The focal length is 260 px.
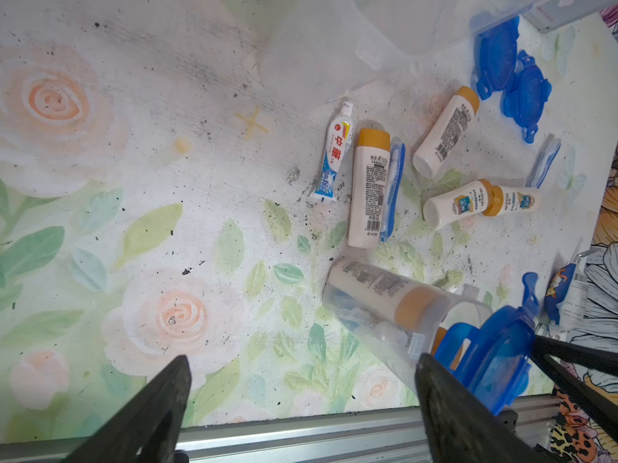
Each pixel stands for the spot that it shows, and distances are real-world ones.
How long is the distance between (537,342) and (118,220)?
0.32 meters

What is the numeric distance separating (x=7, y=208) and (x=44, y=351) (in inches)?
3.91

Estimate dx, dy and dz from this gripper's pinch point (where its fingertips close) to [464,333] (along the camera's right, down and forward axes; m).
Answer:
(0.095, 0.010, 0.064)

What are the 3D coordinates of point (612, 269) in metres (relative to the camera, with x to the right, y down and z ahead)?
(0.692, 0.080, 0.604)

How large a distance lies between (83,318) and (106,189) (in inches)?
3.71

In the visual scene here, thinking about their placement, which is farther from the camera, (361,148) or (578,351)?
(361,148)

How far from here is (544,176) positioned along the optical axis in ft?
1.45

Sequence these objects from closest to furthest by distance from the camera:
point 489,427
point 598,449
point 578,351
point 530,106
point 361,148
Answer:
point 489,427
point 578,351
point 361,148
point 530,106
point 598,449

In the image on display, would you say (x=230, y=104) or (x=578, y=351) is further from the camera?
(x=230, y=104)

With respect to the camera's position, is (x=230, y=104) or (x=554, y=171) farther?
(x=554, y=171)

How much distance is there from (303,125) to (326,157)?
3.7 cm

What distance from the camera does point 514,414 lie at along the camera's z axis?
0.52 meters

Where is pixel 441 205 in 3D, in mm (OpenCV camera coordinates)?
(164, -31, 324)

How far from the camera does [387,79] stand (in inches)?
11.49

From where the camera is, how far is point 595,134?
21.19 inches

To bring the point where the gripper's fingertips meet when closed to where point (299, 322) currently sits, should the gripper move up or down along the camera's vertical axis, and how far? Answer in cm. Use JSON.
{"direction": "down", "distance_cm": 4.4}

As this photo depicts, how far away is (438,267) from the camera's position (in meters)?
0.37

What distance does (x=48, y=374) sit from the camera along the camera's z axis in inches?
7.62

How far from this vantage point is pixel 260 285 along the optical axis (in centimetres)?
25.8

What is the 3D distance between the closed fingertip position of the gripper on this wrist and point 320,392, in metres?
0.25

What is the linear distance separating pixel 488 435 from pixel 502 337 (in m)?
0.11

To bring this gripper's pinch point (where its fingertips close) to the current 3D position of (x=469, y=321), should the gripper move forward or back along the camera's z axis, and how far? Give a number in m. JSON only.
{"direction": "forward", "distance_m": 0.072}

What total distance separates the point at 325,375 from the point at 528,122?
1.542 ft

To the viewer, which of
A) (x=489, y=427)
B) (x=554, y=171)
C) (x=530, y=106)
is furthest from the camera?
(x=554, y=171)

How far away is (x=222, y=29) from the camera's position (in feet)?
0.70

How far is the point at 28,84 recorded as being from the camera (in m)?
0.17

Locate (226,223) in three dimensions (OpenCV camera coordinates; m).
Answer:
(-0.076, -0.007, 0.235)
